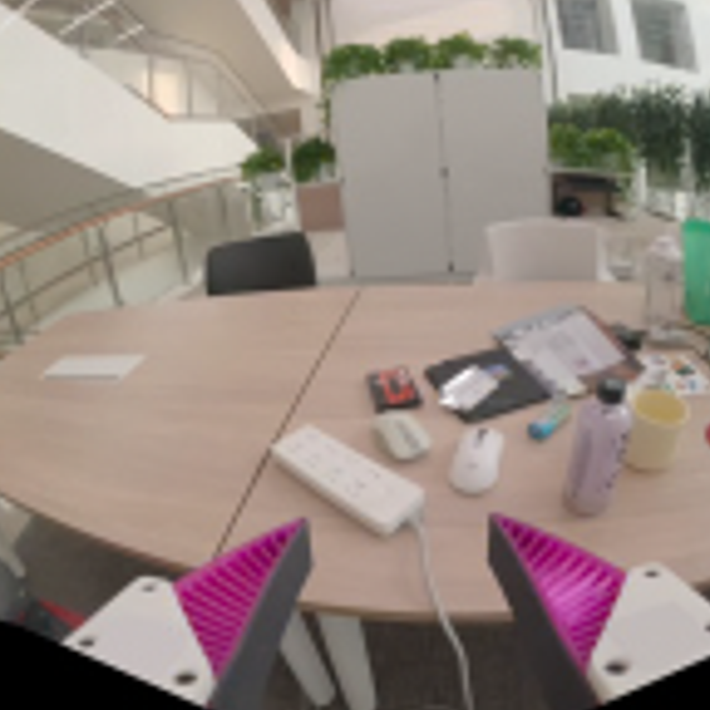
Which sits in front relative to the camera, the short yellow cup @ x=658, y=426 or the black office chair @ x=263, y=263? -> The short yellow cup is in front.
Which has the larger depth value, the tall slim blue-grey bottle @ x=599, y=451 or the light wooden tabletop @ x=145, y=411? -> the light wooden tabletop
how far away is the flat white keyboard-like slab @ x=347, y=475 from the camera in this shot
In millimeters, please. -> The depth is 547 mm.
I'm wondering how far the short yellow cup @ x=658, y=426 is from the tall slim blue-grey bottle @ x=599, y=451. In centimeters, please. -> 12.6 cm
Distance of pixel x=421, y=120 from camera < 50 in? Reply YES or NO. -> NO
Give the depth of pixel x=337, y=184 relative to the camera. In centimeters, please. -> It's about 324.1 cm away.
